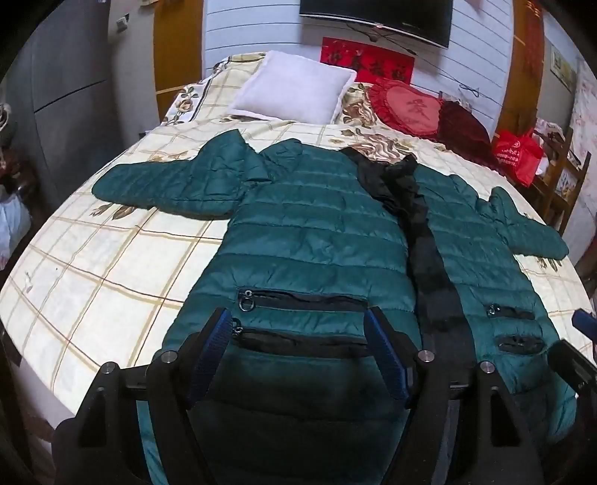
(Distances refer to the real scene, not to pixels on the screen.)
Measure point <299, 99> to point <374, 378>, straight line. about 84.2 centimeters
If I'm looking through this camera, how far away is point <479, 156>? about 83.0 centimeters
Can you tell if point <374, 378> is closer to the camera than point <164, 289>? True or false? true
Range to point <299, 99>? about 69.3 centimeters
